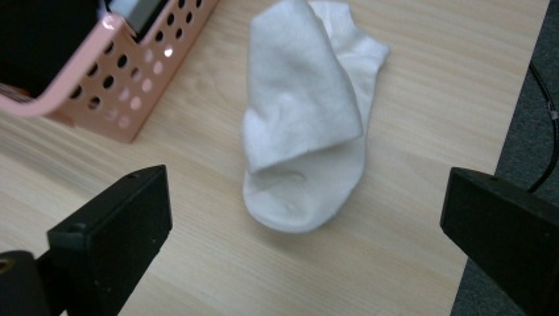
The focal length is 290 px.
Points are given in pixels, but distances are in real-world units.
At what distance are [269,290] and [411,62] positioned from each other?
192mm

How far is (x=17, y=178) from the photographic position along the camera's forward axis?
0.703 ft

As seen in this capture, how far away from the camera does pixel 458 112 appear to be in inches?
8.00

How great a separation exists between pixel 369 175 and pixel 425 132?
51 mm

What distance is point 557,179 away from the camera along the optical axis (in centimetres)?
77.8

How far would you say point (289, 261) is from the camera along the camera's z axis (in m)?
0.188

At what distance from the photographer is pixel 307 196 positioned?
179mm

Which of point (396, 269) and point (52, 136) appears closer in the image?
point (396, 269)

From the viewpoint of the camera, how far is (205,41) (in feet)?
0.757

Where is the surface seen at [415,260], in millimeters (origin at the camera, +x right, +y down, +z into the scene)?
(88, 66, 183)

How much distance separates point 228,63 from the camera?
0.737 feet

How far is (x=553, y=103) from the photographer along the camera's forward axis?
807 mm

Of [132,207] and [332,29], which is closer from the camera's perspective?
[132,207]

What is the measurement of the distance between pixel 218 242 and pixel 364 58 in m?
0.164

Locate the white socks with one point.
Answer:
(306, 119)

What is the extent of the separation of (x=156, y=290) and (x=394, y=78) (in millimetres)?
224

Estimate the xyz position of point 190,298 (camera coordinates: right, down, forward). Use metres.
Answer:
(-0.058, 0.092, 0.187)

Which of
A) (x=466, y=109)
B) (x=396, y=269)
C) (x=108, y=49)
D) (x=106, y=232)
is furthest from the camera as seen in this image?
(x=466, y=109)
